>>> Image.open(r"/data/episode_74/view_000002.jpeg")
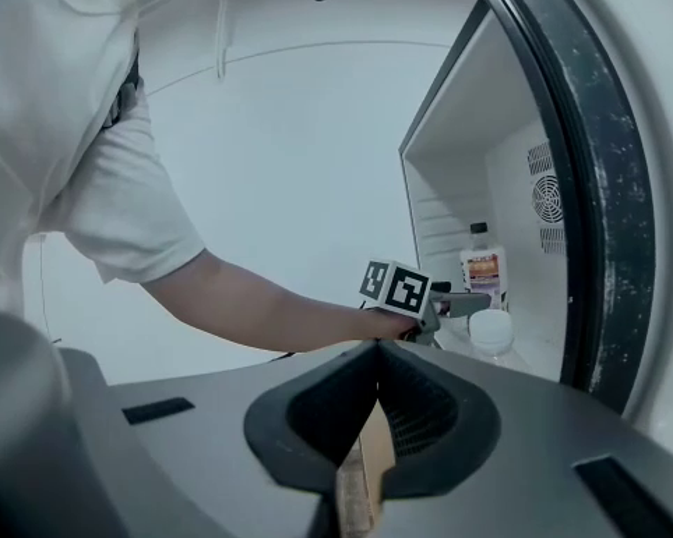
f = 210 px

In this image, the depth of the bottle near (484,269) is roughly 11.8 inches.
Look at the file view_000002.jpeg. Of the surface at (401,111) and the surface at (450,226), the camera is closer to the surface at (450,226).
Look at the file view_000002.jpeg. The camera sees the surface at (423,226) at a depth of 16.7 inches.
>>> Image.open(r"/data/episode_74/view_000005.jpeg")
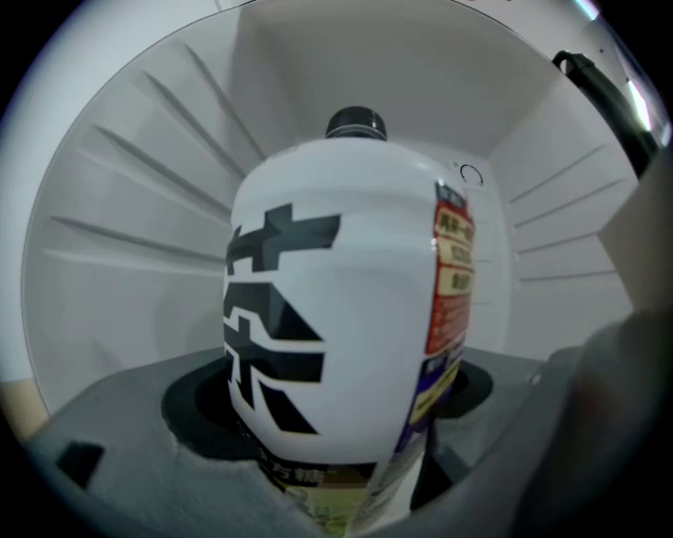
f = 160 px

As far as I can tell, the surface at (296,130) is 7.8 inches from the camera.
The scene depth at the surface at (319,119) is 7.3 inches.
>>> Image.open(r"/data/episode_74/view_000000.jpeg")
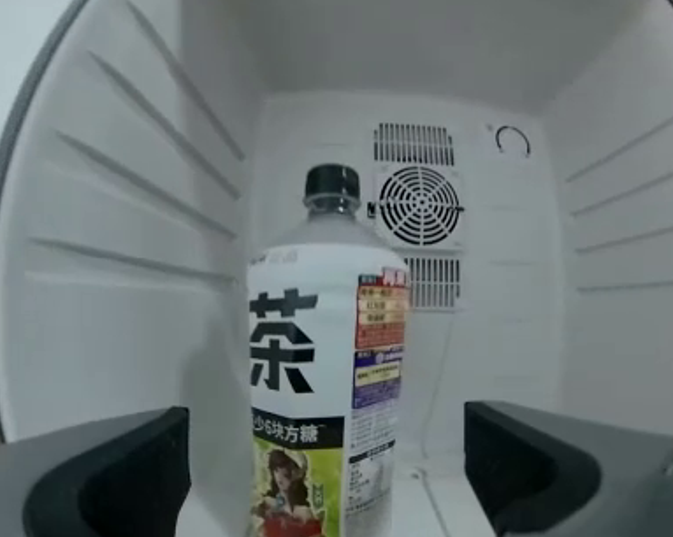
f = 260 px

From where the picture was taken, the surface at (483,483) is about 2.8 inches away.
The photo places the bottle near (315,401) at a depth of 3.8 inches.
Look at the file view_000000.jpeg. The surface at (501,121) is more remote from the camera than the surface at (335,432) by 6.5 inches.
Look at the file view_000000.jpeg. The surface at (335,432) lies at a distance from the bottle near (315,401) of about 0.6 inches.
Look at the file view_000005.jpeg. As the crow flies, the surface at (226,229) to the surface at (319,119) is 8.3 inches.
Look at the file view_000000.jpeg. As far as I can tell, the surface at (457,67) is 8.8 inches from the camera.
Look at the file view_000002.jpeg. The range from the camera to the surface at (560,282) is 9.6 inches.
